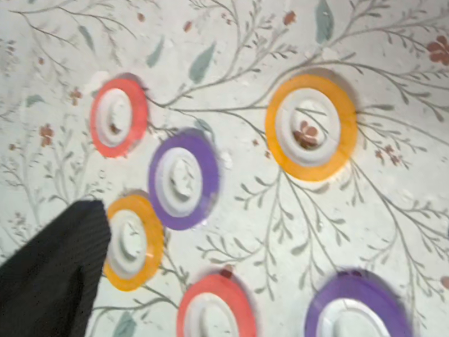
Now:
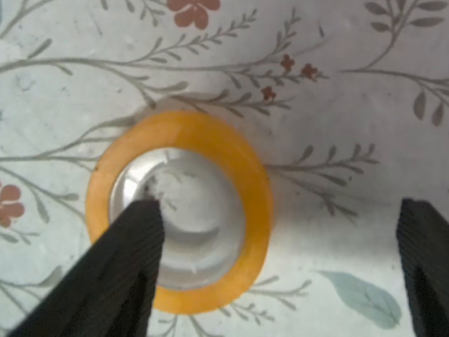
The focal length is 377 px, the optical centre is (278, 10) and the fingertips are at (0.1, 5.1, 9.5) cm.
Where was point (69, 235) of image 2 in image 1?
[338, 166]
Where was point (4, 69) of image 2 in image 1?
[326, 63]
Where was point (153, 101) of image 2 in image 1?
[407, 100]
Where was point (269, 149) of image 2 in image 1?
out of view
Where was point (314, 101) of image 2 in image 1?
out of view
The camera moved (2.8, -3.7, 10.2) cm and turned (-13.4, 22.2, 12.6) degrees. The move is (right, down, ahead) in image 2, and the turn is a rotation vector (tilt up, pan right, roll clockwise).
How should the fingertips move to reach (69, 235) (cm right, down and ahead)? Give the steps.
Match in image 1: (338, 166)
Lens distortion: small
With the camera's turn undone = (338, 166) rotated by (13.4, -22.2, -12.6) degrees = (213, 70)
Disparity in y = 70 - 235 = -165 px
Pixels from centre = 70 - 10 = 60 px
Depth = (focal length * move down - pixels from centre * move ahead) / disparity = (377 * (-3.7) - 60 * 10.2) / (-165) = (-1394.9 - 612) / (-165) = -2006.9 / (-165) = 12.2 cm
Right of the camera ~ -6.8 cm
Down from the camera ~ 6.8 cm
Offset = (right, down, depth) - fingertips = (-6.8, 6.8, 12.2) - (0.1, 5.1, 9.5) = (-6.9, 1.7, 2.7) cm
If I closed now, would that point be between the fingertips? no
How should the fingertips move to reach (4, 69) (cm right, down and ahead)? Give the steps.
Match in image 1: (326, 63)
Lens distortion: small
With the camera's turn undone = (326, 63) rotated by (13.4, -22.2, -12.6) degrees = (179, -21)
Disparity in x = 179 - 4 = 175 px
Pixels from centre = 179 - 278 = -99 px
Depth = (focal length * move right - pixels from centre * move ahead) / disparity = (377 * 2.8 - (-99) * 10.2) / 175 = (1055.6 - (-1009.8)) / 175 = 2065.4 / 175 = 11.8 cm
Right of the camera = (x - centre x) * depth / focal length = (4 - 278) * 11.8 / 377 = -8.6 cm
Down from the camera = (y - centre y) * depth / focal length = (69 - 10) * 11.8 / 377 = 1.8 cm
Offset = (right, down, depth) - fingertips = (-8.6, 1.8, 11.8) - (0.1, 5.1, 9.5) = (-8.7, -3.3, 2.3) cm
If I closed now, would that point be between the fingertips? no
